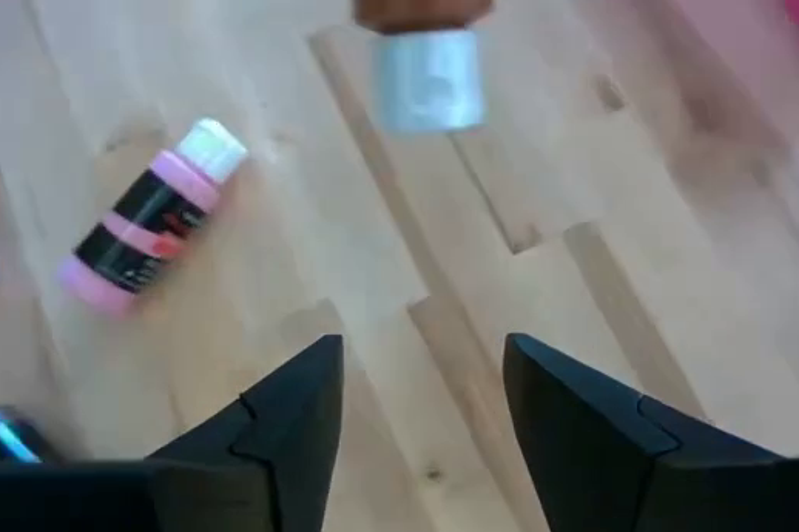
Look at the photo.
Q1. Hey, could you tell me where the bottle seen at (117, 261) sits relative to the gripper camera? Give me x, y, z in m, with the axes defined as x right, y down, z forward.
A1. (-0.118, -0.005, 0.219)

